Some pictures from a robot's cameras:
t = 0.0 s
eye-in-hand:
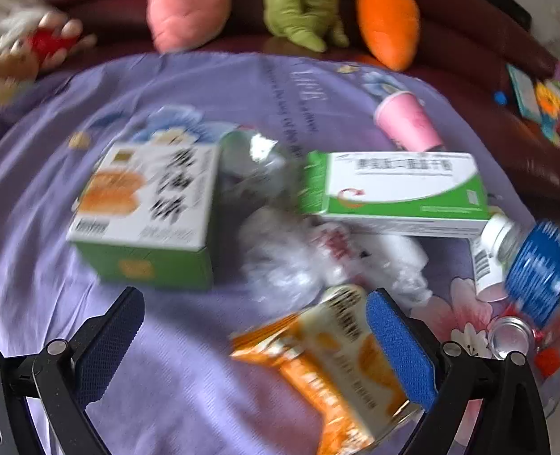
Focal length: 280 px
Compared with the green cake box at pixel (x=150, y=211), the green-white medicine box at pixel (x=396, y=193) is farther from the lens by 4.6 cm.
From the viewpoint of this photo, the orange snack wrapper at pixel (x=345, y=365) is 13.7 cm away.
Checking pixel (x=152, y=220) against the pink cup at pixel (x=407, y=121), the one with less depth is pixel (x=152, y=220).
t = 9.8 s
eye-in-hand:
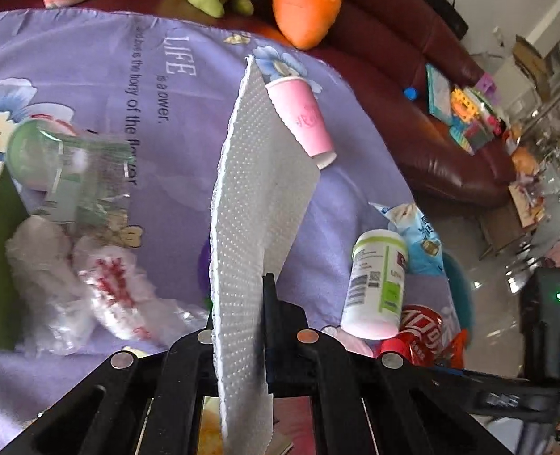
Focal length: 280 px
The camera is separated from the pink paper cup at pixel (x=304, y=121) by 24.6 cm.
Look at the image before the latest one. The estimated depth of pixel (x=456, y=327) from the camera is 20.4 cm.
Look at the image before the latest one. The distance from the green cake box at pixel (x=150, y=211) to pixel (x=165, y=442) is 16.1 cm.
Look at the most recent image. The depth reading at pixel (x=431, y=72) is 110.9 cm.
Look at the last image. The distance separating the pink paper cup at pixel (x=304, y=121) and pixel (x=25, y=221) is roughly 23.8 cm.
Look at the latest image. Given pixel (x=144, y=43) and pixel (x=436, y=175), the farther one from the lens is pixel (x=436, y=175).
